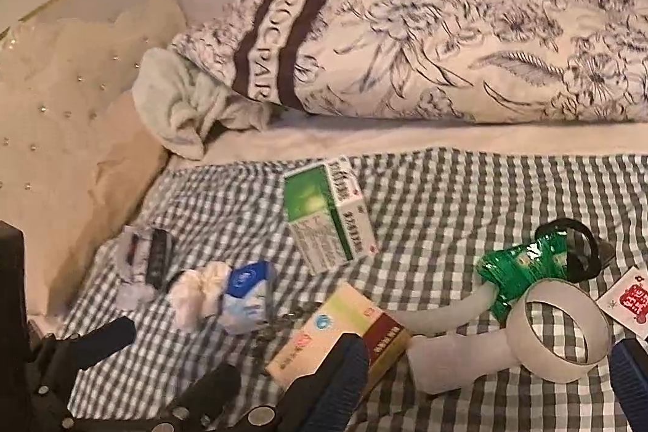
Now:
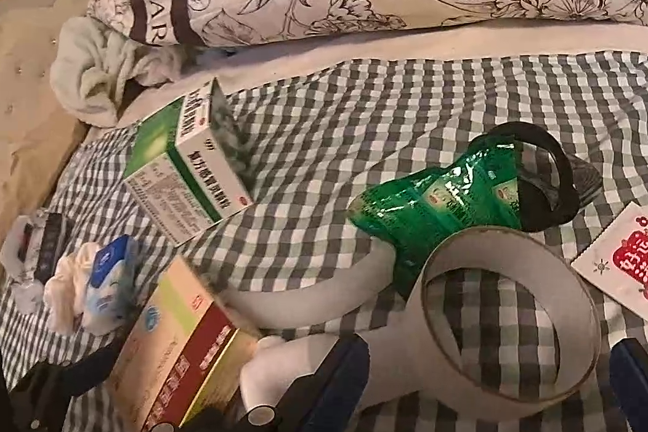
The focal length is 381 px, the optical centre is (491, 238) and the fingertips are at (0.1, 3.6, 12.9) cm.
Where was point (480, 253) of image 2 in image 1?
[546, 294]
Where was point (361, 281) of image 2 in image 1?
[474, 306]
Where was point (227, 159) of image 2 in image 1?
[368, 219]
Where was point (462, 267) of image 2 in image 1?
[535, 301]
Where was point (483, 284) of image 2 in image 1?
[543, 312]
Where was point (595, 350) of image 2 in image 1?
[607, 348]
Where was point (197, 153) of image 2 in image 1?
[350, 214]
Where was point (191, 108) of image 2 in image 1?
[339, 179]
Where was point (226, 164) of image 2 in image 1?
[368, 223]
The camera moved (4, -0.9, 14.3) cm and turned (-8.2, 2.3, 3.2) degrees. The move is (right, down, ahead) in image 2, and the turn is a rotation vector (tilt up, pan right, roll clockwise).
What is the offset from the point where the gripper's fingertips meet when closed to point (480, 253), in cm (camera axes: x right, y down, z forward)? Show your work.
In image 1: (546, 294)
Lens distortion: small
Without the rotation = (546, 294) rotated by (8.2, -2.3, -3.2) degrees = (531, 236)
Disparity in x = 531 - 480 = 51 px
Pixels from centre = 531 - 491 = 40 px
Depth = (focal length * move right - pixels from centre * move ahead) / disparity = (381 * 4 - 40 * 14.3) / 51 = (1524 - 572) / 51 = 952 / 51 = 18.7 cm
Right of the camera = (x - centre x) * depth / focal length = (480 - 491) * 18.7 / 381 = -0.5 cm
Down from the camera = (y - centre y) * depth / focal length = (253 - 238) * 18.7 / 381 = 0.7 cm
Offset = (right, down, depth) - fingertips = (-0.5, 0.7, 18.7) - (0.1, 3.6, 12.9) = (-0.6, -2.9, 5.8) cm
Between the fingers? no
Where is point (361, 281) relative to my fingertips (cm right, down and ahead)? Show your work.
In image 1: (474, 306)
Lens distortion: small
Without the rotation = (474, 306) rotated by (8.2, -2.3, -3.2) degrees = (461, 252)
Disparity in x = 461 - 361 = 100 px
Pixels from centre = 461 - 491 = -30 px
Depth = (focal length * move right - pixels from centre * move ahead) / disparity = (381 * 4 - (-30) * 14.3) / 100 = (1524 - (-429)) / 100 = 1953 / 100 = 19.5 cm
Right of the camera: about -6.9 cm
Down from the camera: about 2.3 cm
Offset = (right, down, depth) - fingertips = (-6.9, 2.3, 19.5) - (0.1, 3.6, 12.9) = (-7.0, -1.3, 6.6) cm
Between the fingers? no
